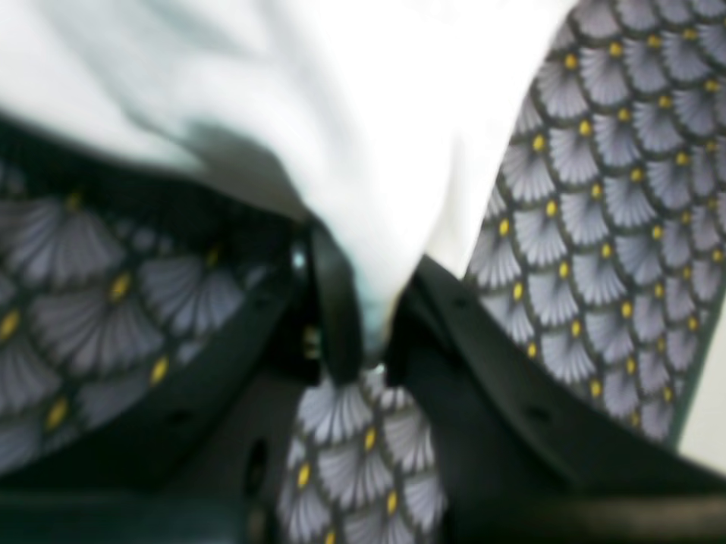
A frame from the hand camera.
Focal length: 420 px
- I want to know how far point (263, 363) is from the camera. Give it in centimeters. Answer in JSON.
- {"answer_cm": 7.2}
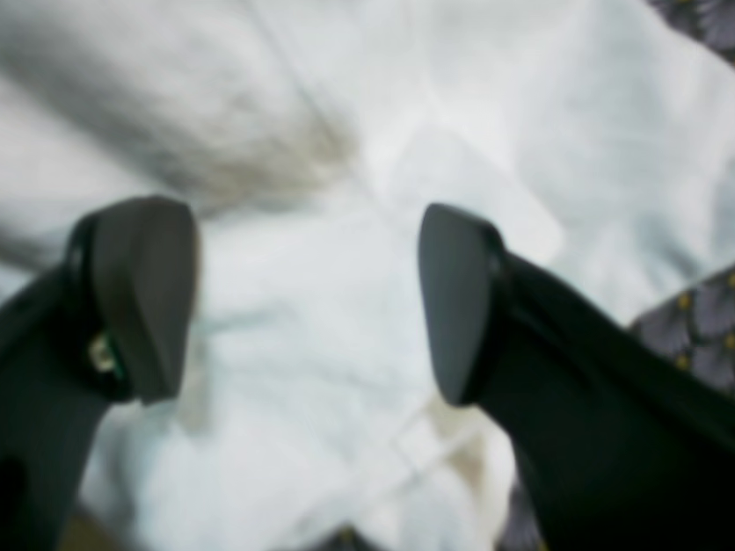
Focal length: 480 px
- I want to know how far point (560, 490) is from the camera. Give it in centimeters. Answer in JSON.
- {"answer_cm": 7.6}
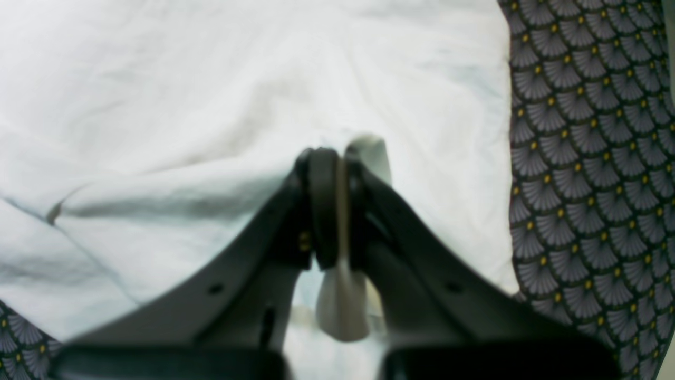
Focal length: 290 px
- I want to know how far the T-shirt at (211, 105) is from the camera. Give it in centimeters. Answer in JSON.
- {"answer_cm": 21.8}
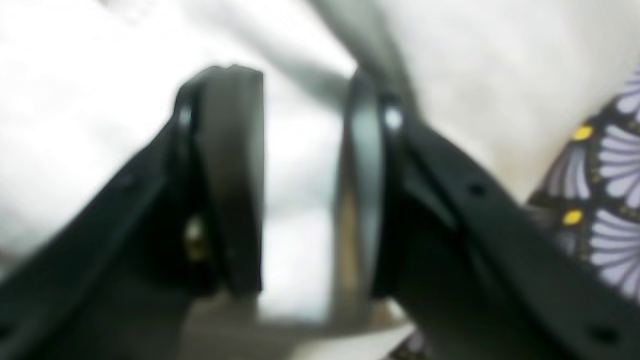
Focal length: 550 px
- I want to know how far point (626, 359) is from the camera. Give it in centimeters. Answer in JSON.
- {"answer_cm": 5.5}
